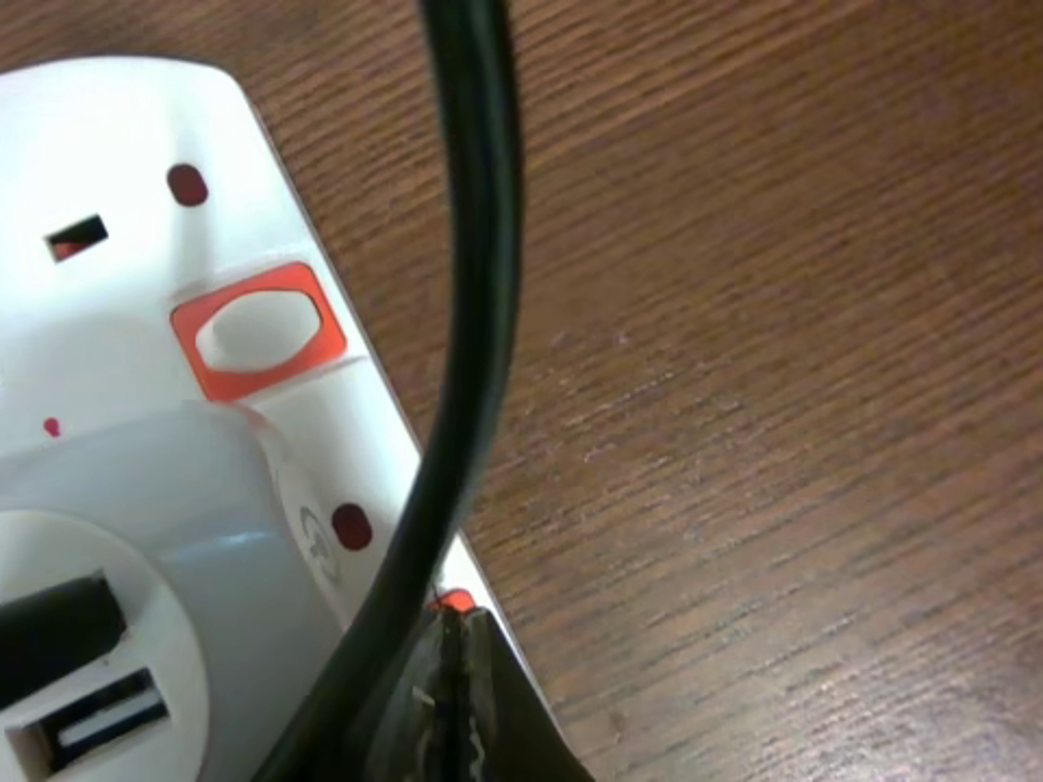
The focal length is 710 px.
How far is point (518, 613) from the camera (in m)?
0.123
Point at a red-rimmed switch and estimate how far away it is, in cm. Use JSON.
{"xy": [261, 333], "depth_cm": 10.1}
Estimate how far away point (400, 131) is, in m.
0.128
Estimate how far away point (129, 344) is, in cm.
9.8
